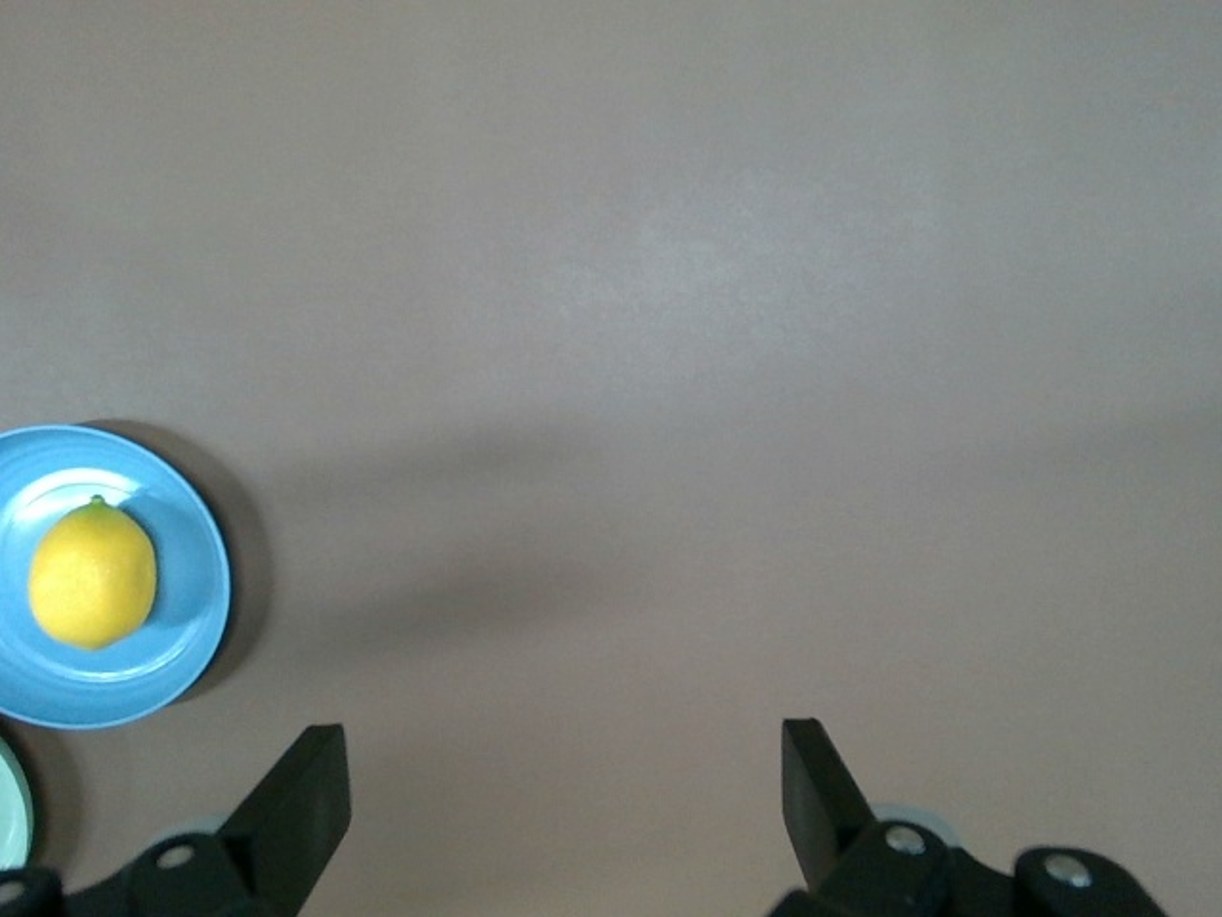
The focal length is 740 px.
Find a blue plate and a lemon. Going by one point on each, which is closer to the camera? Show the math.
Blue plate: pixel (58, 686), depth: about 48.8 cm
Lemon: pixel (96, 562), depth: about 43.2 cm
Comparison: 43.2 < 48.8
Closer: lemon
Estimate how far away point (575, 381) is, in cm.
48.4
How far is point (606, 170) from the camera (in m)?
0.47
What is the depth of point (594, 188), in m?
0.47
